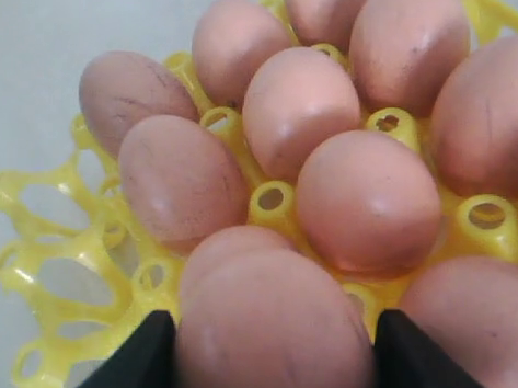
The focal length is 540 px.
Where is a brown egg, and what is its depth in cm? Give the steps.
Pixel: (507, 110)
Opposite edges: (502, 195), (510, 36)
Apparent size = √((510 - 502)² + (195 - 36)²) = 159 px
True size ≈ 4.4 cm
Depth = focal length × true size / apparent size = 540 × 4.4 / 159 = 14.9 cm
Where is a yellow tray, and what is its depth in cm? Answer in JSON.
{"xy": [495, 228], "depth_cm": 14.1}
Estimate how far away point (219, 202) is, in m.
0.178
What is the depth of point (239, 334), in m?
0.093
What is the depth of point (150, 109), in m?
0.195
